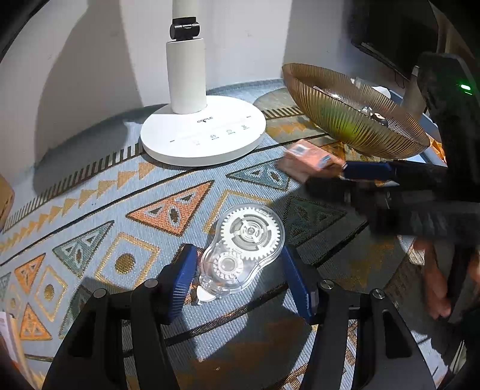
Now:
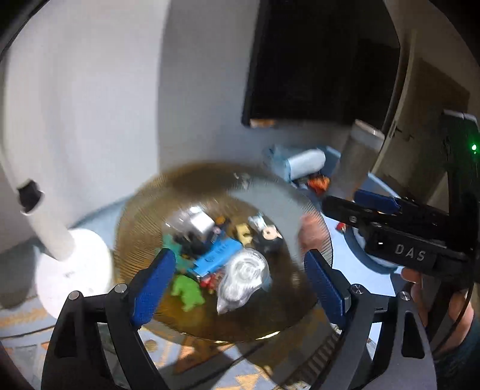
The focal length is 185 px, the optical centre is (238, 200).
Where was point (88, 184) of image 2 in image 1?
[223, 59]
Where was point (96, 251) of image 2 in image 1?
[240, 105]
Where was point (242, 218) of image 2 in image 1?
hidden
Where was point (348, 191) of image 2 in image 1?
[414, 115]
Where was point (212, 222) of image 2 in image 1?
hidden
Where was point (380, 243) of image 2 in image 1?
on the gripper
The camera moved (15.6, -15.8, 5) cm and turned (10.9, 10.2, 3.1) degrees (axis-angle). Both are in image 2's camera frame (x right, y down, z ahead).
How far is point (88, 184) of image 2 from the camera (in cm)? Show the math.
In image 1: (223, 59)
Lens distortion: too large to triangulate
Estimated depth ≈ 22.3 cm
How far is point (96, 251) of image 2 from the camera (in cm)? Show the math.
In image 1: (240, 105)
Lens distortion: too large to triangulate
Estimated depth ≈ 19.9 cm
